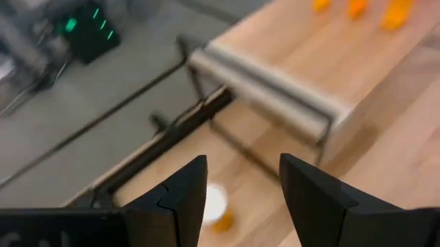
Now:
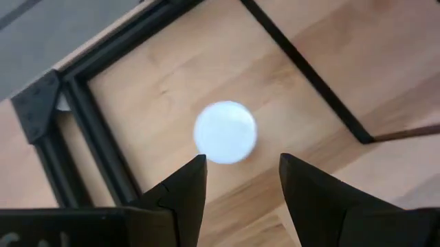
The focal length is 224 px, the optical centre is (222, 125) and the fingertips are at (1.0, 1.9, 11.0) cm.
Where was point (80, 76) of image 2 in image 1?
[110, 189]
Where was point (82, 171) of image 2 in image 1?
out of view
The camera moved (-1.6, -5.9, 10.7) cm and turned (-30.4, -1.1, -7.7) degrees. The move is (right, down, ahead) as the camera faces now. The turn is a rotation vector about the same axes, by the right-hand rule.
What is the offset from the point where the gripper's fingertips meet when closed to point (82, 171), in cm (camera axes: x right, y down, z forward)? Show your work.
Match in image 1: out of view, so can't triangulate
Depth by eye ≈ 22.5 cm
Right of the camera ≈ -14.3 cm
Down from the camera ≈ 4.7 cm
From the fingertips = (right, down, depth) - fingertips = (-14.3, 4.7, 22.5) - (1.0, 1.9, 11.0) = (-15.3, 2.8, 11.5) cm
Between the fingers? no
